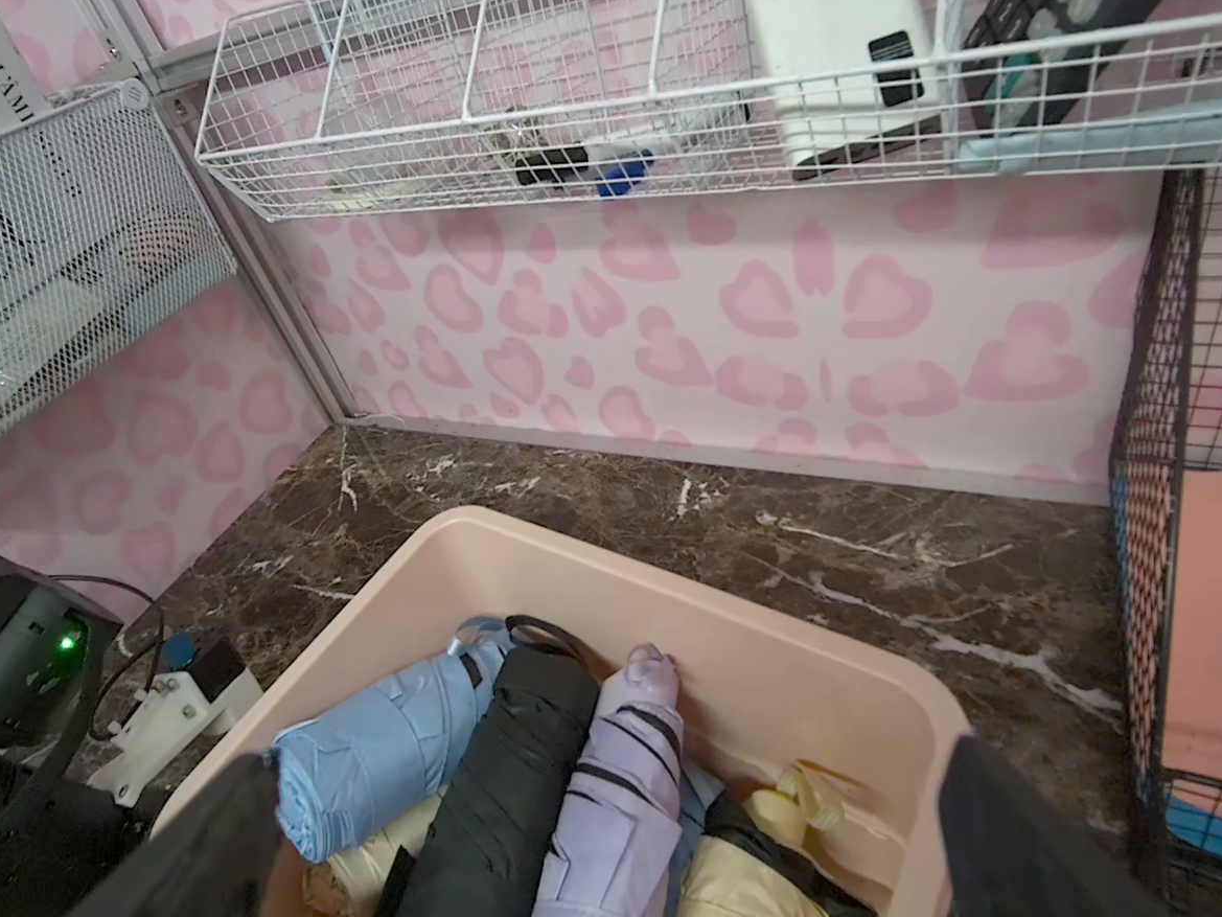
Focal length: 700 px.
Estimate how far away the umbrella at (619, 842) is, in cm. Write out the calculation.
True size ≈ 5.1 cm
Opposite edges: (557, 824), (671, 857)
Apparent size = sqrt((671 - 557)^2 + (857 - 824)^2) = 119 px
Depth = focal length * true size / apparent size = 700 * 5.1 / 119 = 30.0 cm
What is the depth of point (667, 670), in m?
0.349
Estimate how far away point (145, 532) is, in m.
0.724
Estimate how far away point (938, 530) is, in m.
0.485
